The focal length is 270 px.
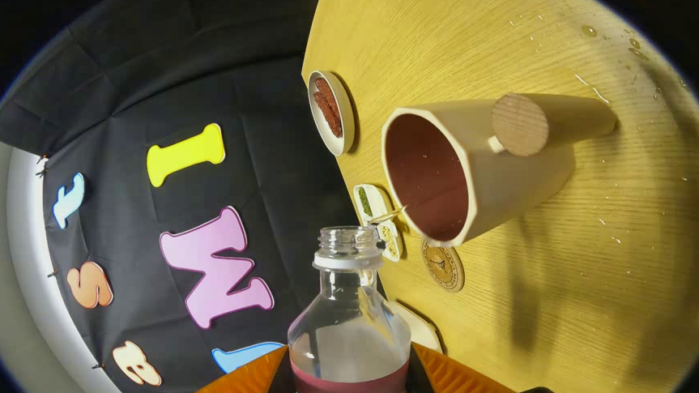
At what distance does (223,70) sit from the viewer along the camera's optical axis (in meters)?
0.799

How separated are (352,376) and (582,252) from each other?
0.590 feet

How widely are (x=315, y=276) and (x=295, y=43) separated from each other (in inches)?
35.90

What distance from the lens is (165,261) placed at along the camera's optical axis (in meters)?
0.653

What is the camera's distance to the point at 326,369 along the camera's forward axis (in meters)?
0.086

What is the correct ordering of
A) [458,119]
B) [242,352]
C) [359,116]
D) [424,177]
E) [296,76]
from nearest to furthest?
[458,119] < [424,177] < [359,116] < [242,352] < [296,76]

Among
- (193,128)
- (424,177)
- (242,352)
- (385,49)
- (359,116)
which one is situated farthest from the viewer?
(193,128)

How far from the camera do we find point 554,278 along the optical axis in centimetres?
16.2

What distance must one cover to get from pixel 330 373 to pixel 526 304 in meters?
0.217

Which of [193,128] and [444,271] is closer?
[444,271]

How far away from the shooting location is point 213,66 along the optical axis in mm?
761

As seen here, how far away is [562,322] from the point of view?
0.491 feet

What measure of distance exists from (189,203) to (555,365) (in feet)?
2.952

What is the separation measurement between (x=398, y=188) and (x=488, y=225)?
5.6cm

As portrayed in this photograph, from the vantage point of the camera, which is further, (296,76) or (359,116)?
(296,76)

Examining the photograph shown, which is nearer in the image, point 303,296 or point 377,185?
point 377,185

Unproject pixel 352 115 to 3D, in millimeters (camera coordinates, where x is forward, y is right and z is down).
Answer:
(457, 5, -167)

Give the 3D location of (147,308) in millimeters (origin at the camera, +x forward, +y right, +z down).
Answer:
(609, -674, 380)

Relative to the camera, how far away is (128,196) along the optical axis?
0.674 meters

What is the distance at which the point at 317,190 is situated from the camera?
756mm

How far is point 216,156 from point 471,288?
0.769 metres

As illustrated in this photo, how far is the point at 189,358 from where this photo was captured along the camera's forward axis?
0.591 metres

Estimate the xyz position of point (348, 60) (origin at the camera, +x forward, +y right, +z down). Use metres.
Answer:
(0.406, -0.003, -0.274)
